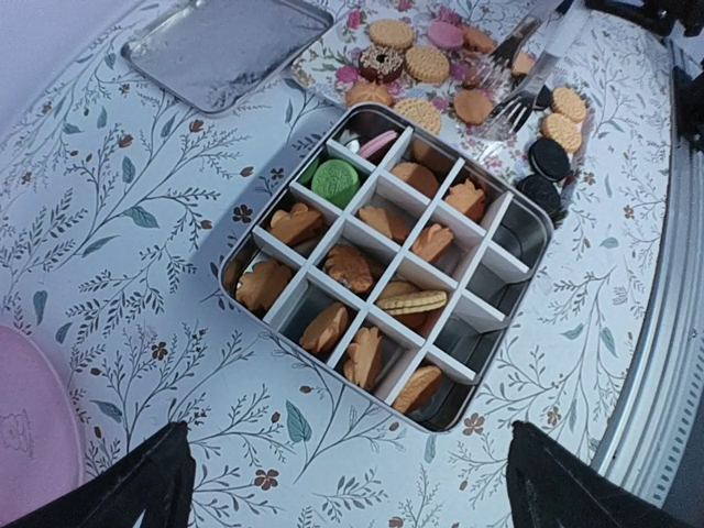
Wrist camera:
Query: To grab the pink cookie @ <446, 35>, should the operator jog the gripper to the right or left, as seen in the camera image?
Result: right
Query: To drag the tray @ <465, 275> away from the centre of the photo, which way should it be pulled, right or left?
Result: right
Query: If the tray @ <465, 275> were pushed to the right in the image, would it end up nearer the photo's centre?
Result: no
